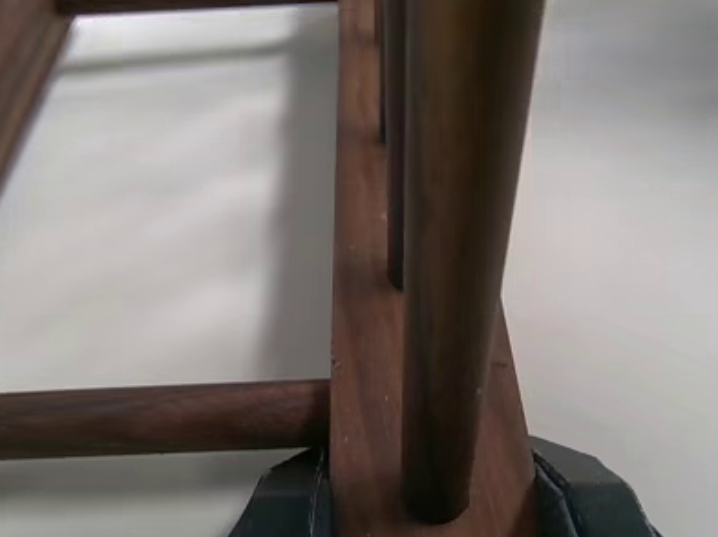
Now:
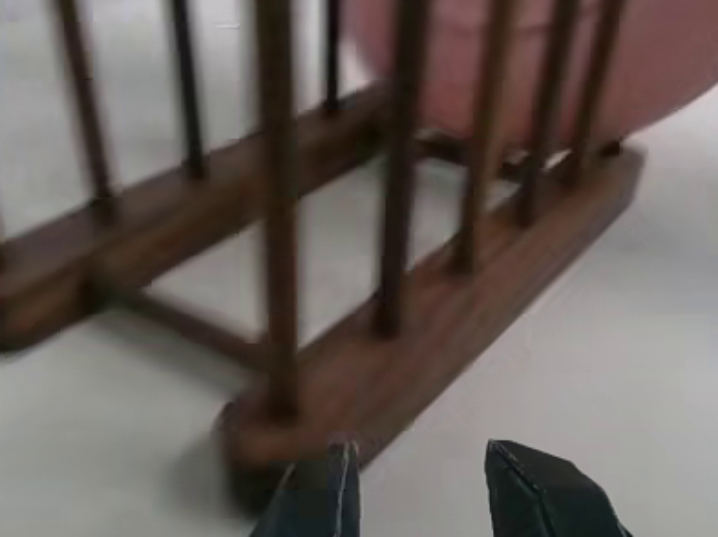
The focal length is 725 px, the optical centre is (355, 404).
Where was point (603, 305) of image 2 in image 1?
[610, 127]
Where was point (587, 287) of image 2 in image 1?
[577, 107]
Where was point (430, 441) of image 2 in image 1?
hidden
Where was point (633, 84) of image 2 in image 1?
out of view
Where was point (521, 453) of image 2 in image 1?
on the gripper
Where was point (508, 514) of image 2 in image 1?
on the gripper
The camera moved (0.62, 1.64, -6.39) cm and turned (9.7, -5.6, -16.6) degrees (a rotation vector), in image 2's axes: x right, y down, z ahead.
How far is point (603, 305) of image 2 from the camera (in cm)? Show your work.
Same point in image 1: (610, 127)
Lens distortion: small
With the camera's turn undone = (610, 127) rotated by (-9.7, 5.6, 16.6) degrees = (732, 343)
Shift in x = 732 − 603 = 129 px
Pixels from centre = 732 − 355 = 377 px
Depth = (focal length × move right − pixels from centre × move ahead) ÷ shift = (725 × 0.62 − 377 × (-6.39)) ÷ 129 = (449.5 − (-2409.03)) ÷ 129 = 2858.53 ÷ 129 = 22.2 cm
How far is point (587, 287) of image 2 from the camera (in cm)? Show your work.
Same point in image 1: (577, 107)
Lens distortion: small
With the camera's turn undone = (577, 107) rotated by (-9.7, 5.6, 16.6) degrees = (703, 316)
Shift in x = 703 − 587 = 116 px
Pixels from centre = 703 − 355 = 348 px
Depth = (focal length × move right − pixels from centre × move ahead) ÷ shift = (725 × 0.62 − 348 × (-6.39)) ÷ 116 = (449.5 − (-2223.72)) ÷ 116 = 2673.22 ÷ 116 = 23.0 cm
